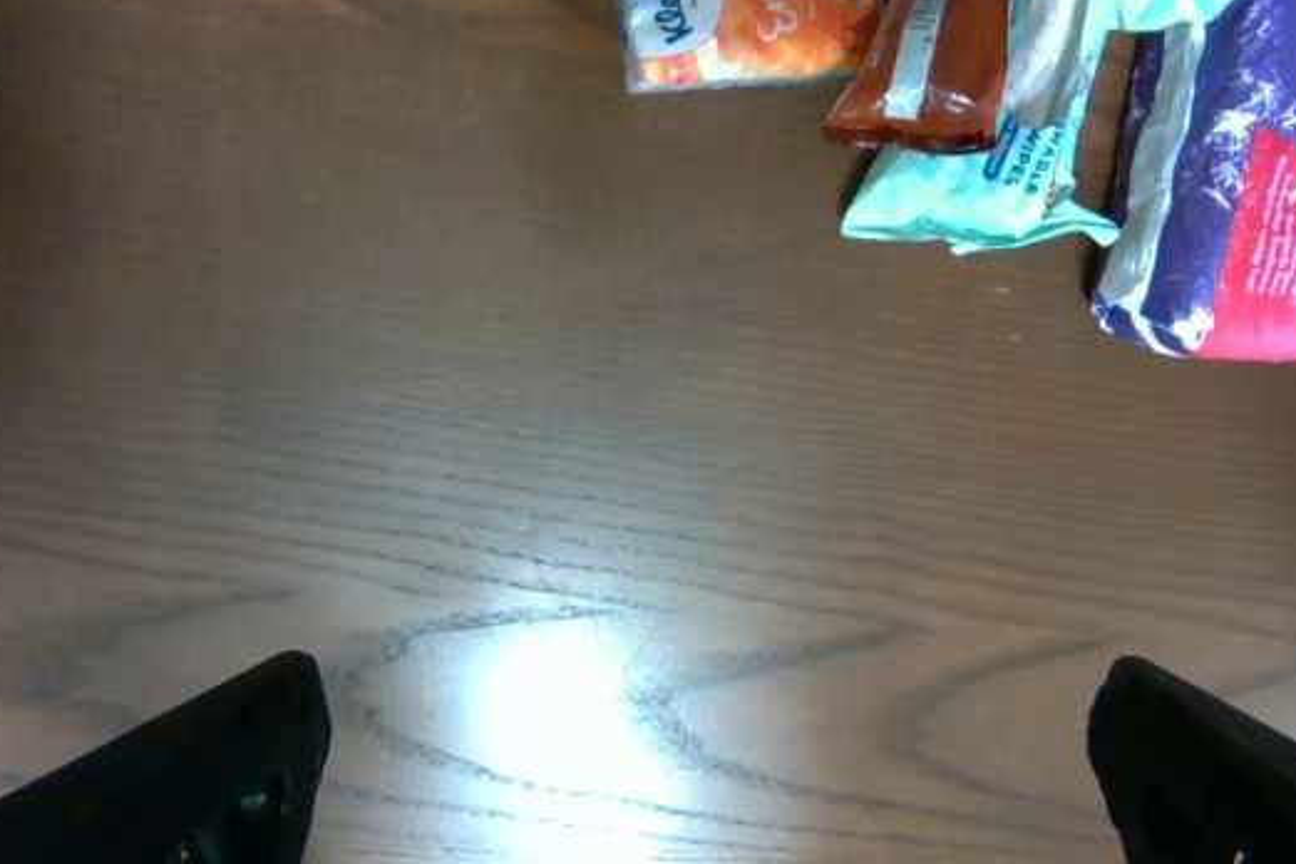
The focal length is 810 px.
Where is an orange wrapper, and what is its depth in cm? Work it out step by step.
Position in the image: (728, 28)
Opposite edges: (624, 29), (872, 29)
Span in the image = 872 - 624 = 248 px
True span ≈ 7.1 cm
Depth = focal length × true span / span in the image = 810 × 7.1 / 248 = 23.2 cm
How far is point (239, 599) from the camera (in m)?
0.27
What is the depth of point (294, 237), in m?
0.25
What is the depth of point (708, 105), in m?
0.26
